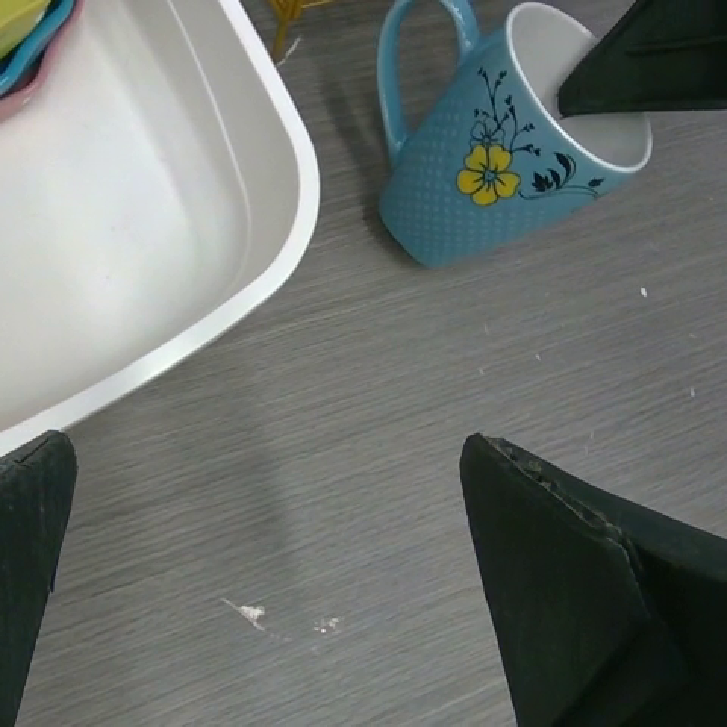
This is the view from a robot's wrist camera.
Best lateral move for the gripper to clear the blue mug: left.
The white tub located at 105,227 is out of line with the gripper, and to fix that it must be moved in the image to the right.
